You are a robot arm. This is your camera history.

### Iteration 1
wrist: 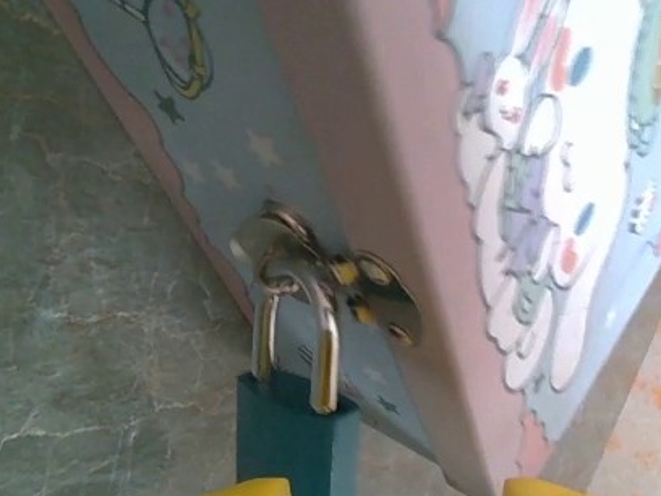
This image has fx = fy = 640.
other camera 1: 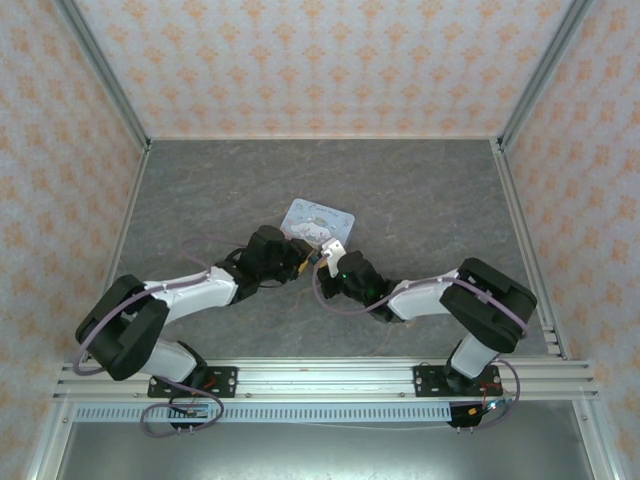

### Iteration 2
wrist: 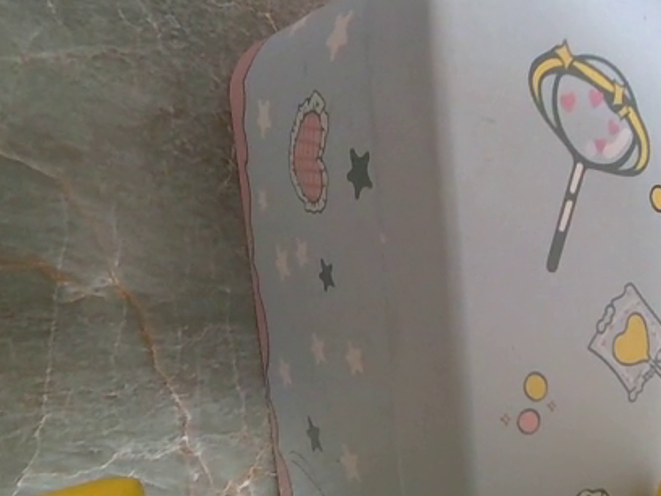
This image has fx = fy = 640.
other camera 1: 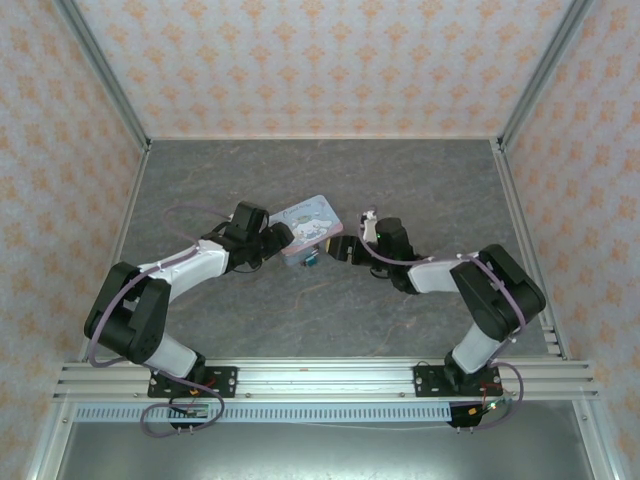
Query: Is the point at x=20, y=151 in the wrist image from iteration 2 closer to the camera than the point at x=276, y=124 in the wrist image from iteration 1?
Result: No
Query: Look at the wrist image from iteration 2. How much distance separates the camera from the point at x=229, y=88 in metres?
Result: 0.131 metres
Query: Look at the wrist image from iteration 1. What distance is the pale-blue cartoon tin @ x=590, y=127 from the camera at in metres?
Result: 0.112 metres
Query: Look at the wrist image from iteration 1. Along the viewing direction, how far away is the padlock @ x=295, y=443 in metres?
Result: 0.106 metres
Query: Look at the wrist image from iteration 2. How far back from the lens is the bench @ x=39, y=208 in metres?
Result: 0.117 metres
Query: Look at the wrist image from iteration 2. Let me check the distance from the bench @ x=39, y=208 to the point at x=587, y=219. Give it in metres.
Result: 0.093 metres
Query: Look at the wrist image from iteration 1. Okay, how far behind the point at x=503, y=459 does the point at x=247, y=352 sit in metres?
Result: 0.040 metres
